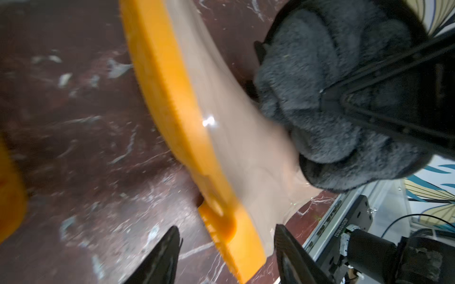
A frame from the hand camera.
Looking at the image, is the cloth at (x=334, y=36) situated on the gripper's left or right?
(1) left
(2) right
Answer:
2
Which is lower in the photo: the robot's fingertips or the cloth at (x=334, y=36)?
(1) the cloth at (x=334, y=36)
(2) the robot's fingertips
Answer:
2
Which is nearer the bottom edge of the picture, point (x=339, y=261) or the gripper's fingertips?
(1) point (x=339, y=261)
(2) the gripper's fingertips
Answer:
1
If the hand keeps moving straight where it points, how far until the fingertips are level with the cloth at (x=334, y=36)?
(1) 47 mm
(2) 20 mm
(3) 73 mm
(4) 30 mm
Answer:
1
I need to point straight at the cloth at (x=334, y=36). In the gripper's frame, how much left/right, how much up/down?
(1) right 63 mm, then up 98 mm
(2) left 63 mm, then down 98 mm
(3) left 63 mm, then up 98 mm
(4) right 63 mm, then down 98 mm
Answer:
1
